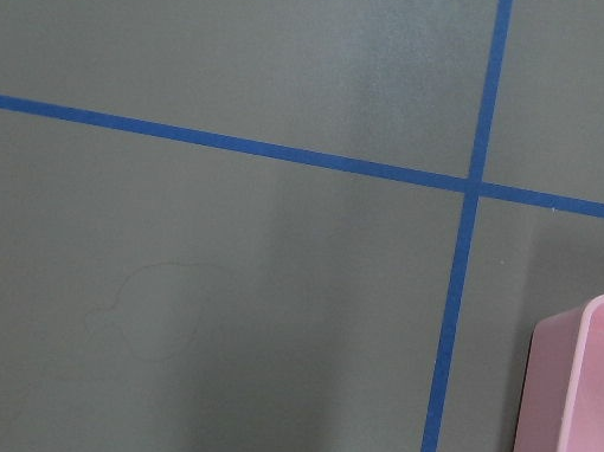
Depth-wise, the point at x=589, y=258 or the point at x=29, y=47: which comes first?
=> the point at x=589, y=258
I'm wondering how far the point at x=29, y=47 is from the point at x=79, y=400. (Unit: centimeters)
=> approximately 26.7 centimetres
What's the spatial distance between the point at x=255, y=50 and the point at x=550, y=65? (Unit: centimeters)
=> approximately 21.7 centimetres
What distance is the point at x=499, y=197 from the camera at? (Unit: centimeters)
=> approximately 37.9 centimetres
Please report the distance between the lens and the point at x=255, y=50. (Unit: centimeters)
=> approximately 41.7 centimetres
